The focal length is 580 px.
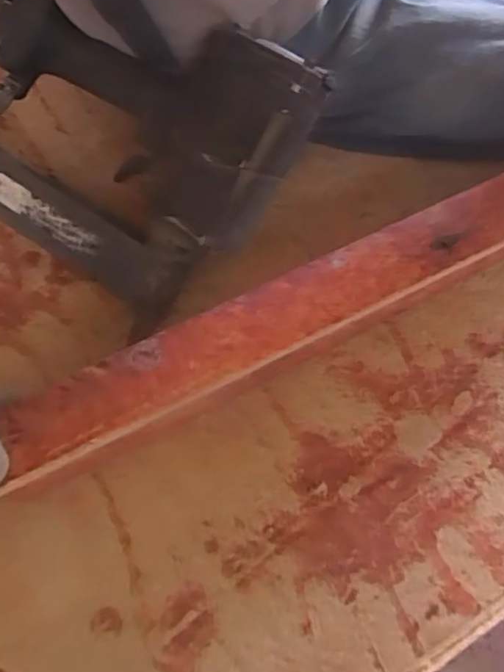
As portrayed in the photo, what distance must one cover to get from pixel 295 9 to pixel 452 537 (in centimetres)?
38.5

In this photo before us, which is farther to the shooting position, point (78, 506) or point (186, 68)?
point (78, 506)

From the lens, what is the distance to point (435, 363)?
44.3 cm

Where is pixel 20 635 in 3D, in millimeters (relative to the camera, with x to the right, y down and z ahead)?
(-138, 171, 435)

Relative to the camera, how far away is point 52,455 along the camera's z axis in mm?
393

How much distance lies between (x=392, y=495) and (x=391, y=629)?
0.244 feet

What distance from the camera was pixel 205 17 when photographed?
0.371 metres

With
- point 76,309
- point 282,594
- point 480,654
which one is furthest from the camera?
point 76,309

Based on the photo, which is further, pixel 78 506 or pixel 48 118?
pixel 48 118

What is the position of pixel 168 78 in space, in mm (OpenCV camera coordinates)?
(-61, -188, 398)

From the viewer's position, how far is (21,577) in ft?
1.438

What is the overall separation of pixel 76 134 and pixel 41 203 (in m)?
0.097

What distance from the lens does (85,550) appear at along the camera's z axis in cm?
44.0

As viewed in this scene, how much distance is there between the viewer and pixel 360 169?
47.4 cm

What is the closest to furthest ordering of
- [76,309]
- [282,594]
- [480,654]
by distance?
[480,654] → [282,594] → [76,309]

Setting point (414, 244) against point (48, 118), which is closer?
point (414, 244)

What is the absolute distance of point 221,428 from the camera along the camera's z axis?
450 mm

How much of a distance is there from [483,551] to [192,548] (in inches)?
7.51

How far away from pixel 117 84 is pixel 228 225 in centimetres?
13.8

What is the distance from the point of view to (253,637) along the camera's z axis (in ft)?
1.383

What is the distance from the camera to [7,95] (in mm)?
447

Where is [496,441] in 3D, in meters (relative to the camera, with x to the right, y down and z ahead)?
(0.175, 0.069, 0.431)

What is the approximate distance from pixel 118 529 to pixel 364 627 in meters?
0.168
